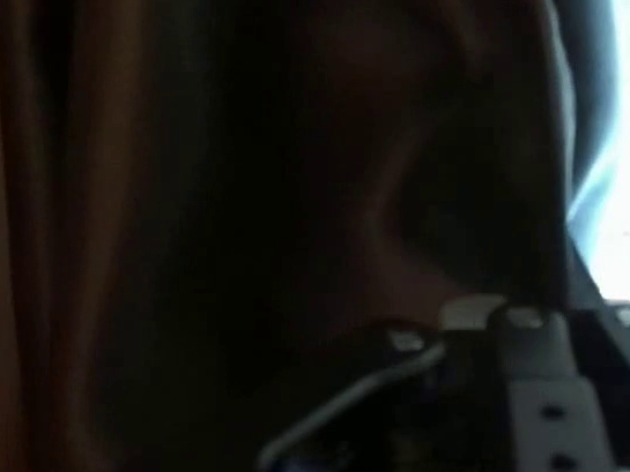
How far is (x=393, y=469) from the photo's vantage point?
125mm

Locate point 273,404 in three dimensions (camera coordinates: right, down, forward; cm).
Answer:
(-0.5, 2.1, 10.6)

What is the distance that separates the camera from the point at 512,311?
0.128 m

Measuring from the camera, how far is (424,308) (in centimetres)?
15.8

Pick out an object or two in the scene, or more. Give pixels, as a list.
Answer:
- curtain [318, 52]

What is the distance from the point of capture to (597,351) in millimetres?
122

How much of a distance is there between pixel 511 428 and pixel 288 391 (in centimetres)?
2.9

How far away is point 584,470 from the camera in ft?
0.285

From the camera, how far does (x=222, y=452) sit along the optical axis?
98mm

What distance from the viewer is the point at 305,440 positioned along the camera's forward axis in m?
0.100

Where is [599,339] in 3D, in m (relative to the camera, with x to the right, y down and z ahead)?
(0.042, 0.015, 0.123)

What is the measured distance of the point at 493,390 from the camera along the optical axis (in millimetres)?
104
